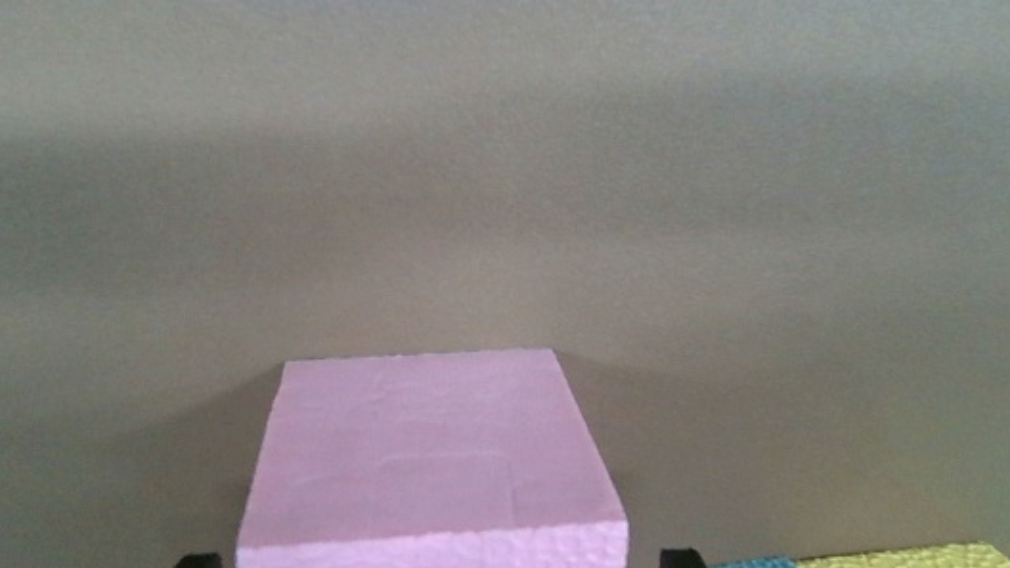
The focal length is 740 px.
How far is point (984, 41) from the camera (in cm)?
15.5
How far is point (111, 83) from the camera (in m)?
0.139
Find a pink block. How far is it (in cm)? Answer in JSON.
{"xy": [433, 534], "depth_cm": 11.1}
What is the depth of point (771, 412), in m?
0.183
